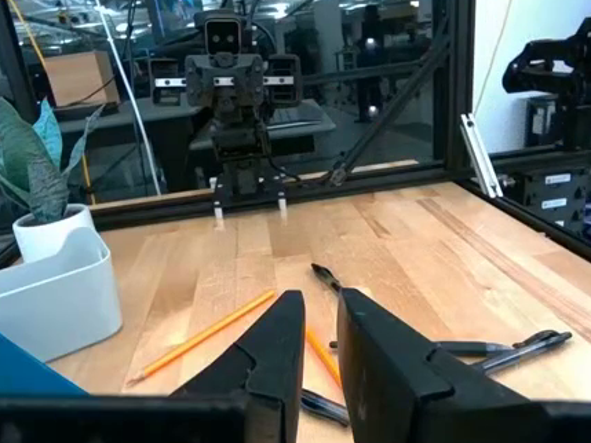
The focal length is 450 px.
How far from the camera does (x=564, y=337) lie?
0.35 meters

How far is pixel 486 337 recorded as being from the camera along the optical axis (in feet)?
1.23

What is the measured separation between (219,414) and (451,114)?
2.542 ft

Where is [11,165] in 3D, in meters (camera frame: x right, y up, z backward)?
(-0.343, 0.067, -0.525)

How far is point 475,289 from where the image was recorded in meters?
0.45

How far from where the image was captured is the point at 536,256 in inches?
19.66

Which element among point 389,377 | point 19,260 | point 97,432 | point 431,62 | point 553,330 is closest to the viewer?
point 97,432

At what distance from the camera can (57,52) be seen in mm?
1196

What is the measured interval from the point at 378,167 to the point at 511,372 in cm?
54.2

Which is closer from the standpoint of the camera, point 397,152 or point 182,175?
point 397,152

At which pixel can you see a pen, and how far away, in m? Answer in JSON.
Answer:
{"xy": [517, 352], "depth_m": 0.341}

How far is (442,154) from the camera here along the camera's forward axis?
0.79m

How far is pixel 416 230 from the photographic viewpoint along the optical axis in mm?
599

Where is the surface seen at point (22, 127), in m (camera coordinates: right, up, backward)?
(-0.309, 0.107, -0.494)

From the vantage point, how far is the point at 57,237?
559mm

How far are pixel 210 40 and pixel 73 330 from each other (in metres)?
0.39

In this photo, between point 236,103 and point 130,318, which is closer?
point 130,318

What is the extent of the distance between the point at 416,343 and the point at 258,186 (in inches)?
27.05

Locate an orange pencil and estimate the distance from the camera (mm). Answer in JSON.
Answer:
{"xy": [203, 333], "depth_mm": 418}
